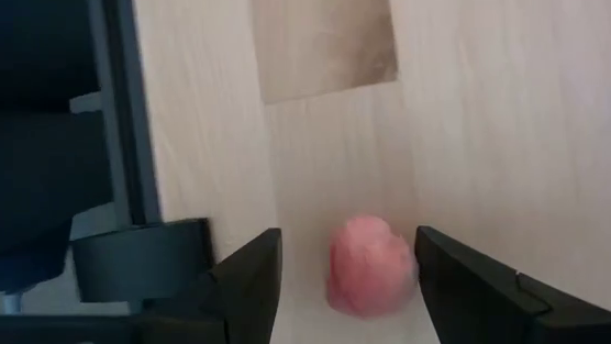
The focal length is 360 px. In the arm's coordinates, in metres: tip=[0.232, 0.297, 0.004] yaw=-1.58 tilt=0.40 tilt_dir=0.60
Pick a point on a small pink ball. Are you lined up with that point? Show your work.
Small pink ball: at (371, 281)
Spot straight below the gripper: (347, 241)
Gap right in the image ~ 0.008 m
Gap up in the image ~ -0.008 m
Image right, in the arm's axes = (cos(yaw), sin(yaw)) = (cos(-1.58), sin(-1.58)) = (-0.009, -1.000)
Image up, in the arm's axes = (-sin(yaw), cos(yaw)) = (1.000, -0.009)
Move = gap right * image right + gap up * image up = 0.008 * (-0.009, -1.000) + (-0.008) * (1.000, -0.009) = (-0.008, -0.008) m
New position = tip + move = (0.232, 0.297) + (-0.008, -0.008) = (0.224, 0.289) m
Distance to move = sqrt((-0.008)**2 + (-0.008)**2) = 0.011 m
Lined up (within 0.02 m)? 0.011 < 0.02, so yes
